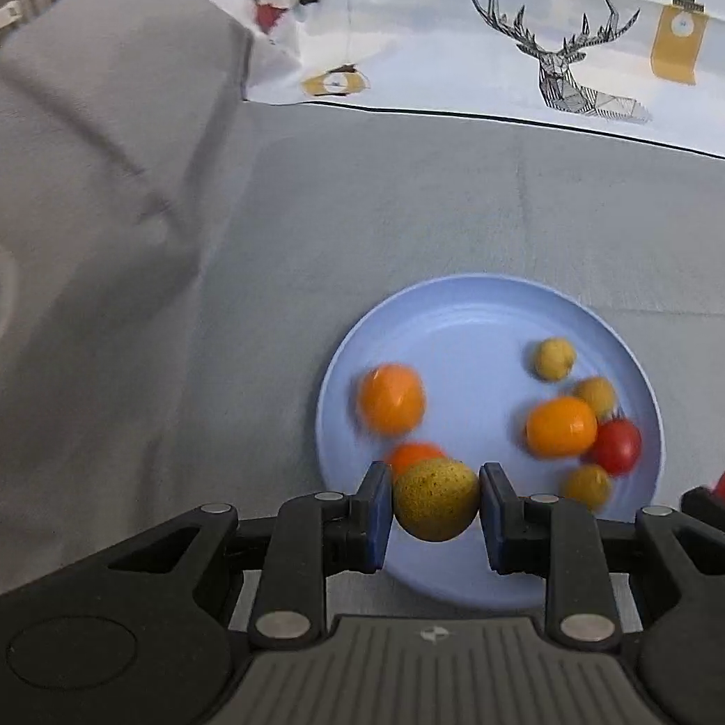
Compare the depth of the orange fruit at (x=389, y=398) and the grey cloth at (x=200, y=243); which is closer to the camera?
the orange fruit
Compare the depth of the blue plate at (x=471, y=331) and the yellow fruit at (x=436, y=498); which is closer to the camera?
the yellow fruit
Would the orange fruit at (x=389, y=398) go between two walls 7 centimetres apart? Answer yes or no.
yes
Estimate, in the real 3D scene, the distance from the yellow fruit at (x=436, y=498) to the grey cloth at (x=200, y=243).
28.4 centimetres
